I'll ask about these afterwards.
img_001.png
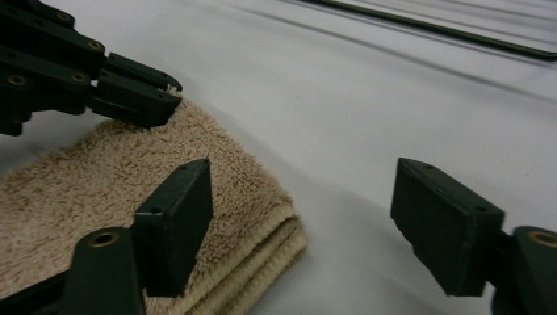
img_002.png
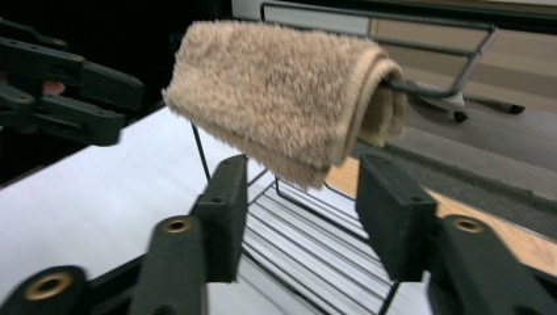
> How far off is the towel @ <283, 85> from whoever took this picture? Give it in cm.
13.6 centimeters
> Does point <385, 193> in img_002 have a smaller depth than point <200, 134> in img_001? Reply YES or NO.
YES
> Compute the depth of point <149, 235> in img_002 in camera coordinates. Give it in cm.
39.1 centimeters
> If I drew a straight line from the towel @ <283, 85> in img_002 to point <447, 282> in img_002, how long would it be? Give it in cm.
10.2 centimeters
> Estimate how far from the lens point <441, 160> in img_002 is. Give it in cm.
134.8 centimeters
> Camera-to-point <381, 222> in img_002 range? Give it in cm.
8.2 centimeters
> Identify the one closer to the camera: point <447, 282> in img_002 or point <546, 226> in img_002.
Point <447, 282> in img_002
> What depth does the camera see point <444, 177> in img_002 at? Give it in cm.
126.9 centimeters
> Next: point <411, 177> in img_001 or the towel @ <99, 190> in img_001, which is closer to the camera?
Point <411, 177> in img_001
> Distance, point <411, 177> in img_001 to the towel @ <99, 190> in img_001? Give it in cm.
13.8 centimeters
